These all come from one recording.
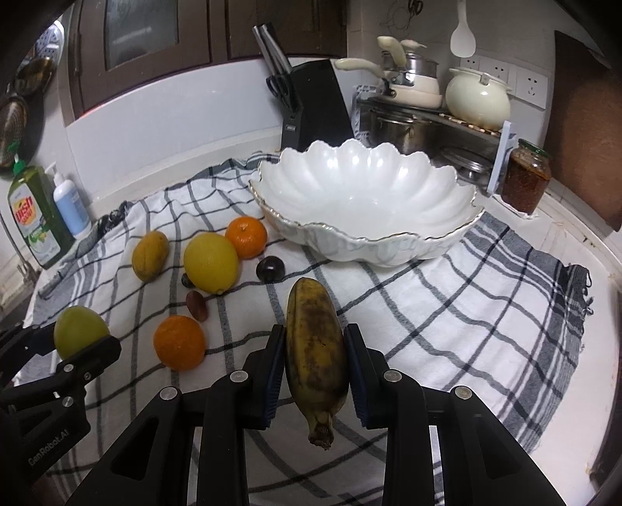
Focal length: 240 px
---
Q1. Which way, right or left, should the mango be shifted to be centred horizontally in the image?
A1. Right

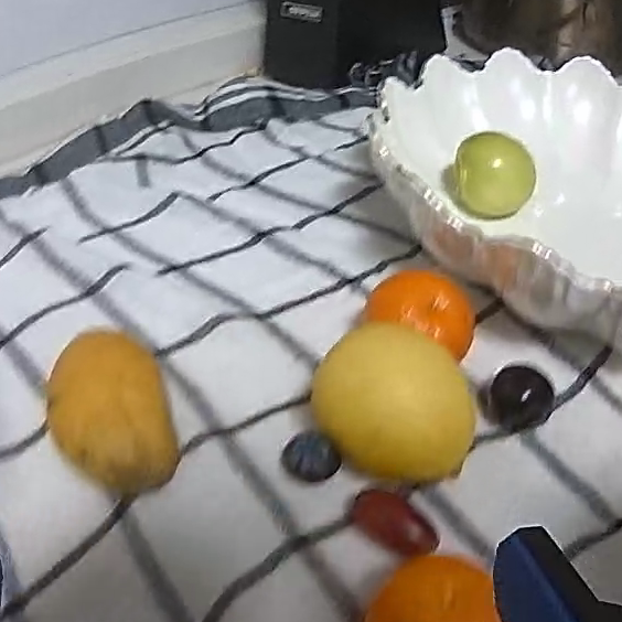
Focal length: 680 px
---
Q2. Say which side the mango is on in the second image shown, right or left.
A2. Left

